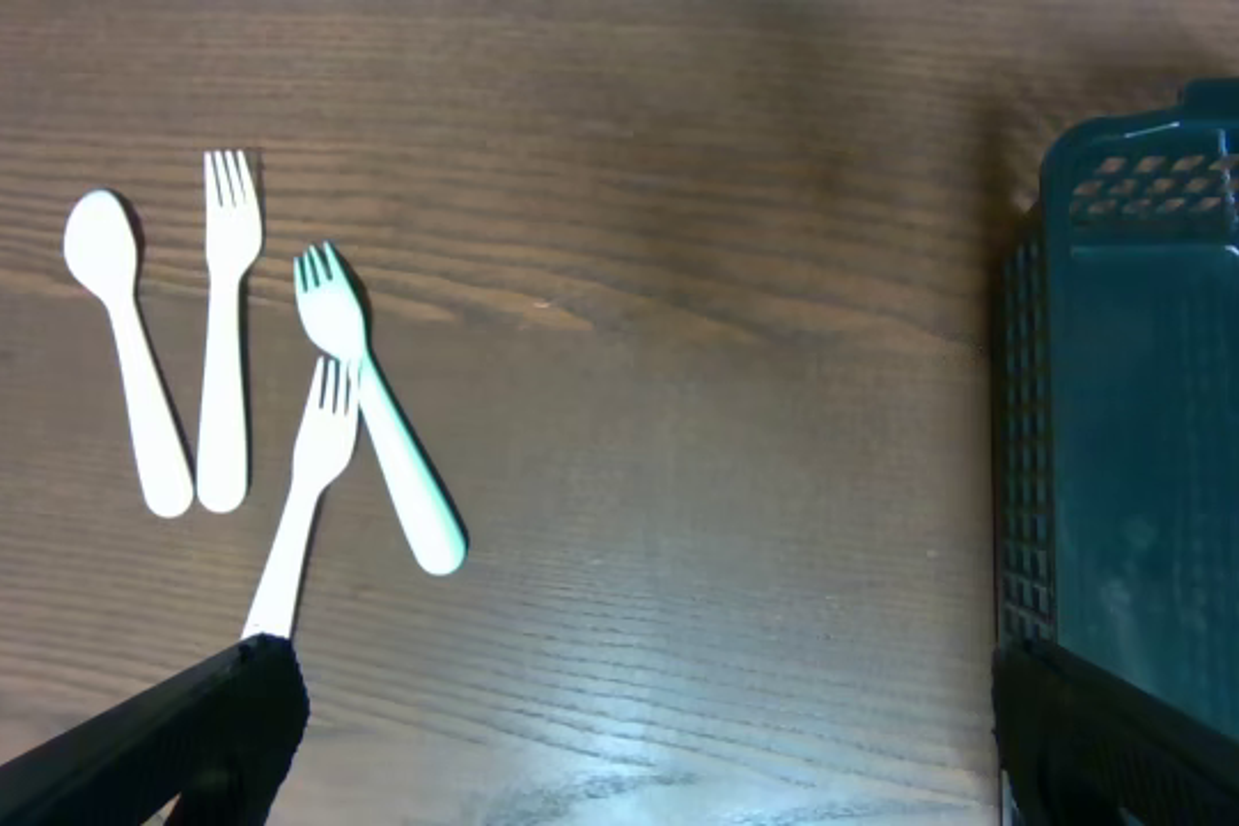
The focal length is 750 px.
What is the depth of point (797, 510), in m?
0.31
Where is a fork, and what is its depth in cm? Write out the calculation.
Position in the image: (232, 209)
Edge pixels: (225, 510), (234, 152)
Span in pixels = √((234 - 225)² + (510 - 152)²) = 358 px
Physical span ≈ 16.8 cm
Depth = focal length · physical span / span in pixels = 750 · 16.8 / 358 = 35.2 cm
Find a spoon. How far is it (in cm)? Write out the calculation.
Position in the image: (99, 251)
Edge pixels: (87, 195), (163, 516)
Span in pixels = √((163 - 87)² + (516 - 195)²) = 330 px
Physical span ≈ 15.9 cm
Depth = focal length · physical span / span in pixels = 750 · 15.9 / 330 = 36.1 cm
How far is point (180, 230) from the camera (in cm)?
34.9
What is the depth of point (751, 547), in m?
0.31
